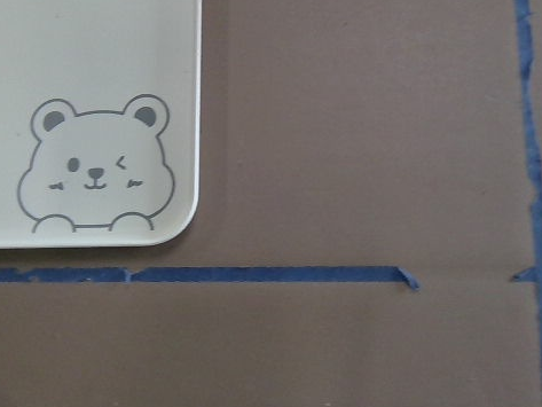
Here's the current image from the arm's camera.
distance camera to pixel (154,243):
34.6 centimetres
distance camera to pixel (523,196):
35.1 centimetres
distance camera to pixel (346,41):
37.9 centimetres
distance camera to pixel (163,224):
35.6 centimetres
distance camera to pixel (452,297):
34.0 centimetres
